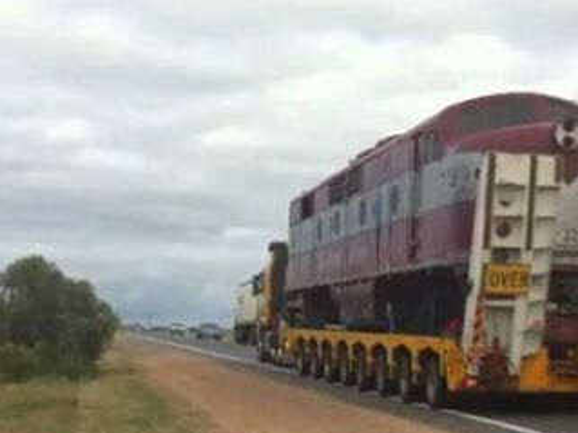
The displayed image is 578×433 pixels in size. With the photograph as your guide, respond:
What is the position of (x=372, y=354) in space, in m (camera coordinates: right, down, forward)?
(1.65, 2.73, 28.04)

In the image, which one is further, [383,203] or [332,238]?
[332,238]

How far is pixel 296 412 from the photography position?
2293 centimetres

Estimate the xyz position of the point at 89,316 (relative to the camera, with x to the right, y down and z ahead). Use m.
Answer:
(-6.17, 3.09, 44.46)

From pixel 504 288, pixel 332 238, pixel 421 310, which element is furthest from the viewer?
pixel 332 238

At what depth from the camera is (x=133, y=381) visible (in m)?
35.4

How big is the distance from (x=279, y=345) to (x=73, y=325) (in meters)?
6.50

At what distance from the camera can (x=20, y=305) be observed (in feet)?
145

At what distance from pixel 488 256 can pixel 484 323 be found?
1.05 m

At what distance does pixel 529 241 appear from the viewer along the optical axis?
20.9 meters

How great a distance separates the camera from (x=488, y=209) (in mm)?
20766

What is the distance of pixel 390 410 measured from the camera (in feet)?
76.4

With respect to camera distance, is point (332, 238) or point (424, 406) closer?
point (424, 406)

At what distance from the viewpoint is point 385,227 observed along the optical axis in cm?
2718

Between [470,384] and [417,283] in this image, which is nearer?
[470,384]

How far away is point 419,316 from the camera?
25.4 meters

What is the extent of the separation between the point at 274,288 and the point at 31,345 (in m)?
7.77

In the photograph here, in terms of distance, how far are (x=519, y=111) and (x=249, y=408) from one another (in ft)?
22.3

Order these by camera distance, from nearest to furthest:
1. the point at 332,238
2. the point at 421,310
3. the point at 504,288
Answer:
1. the point at 504,288
2. the point at 421,310
3. the point at 332,238

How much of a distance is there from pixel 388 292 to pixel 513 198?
689cm

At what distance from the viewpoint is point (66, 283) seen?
148 ft

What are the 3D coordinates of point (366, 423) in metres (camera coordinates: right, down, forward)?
(1.11, 2.93, 20.11)

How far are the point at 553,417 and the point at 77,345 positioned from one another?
2410cm
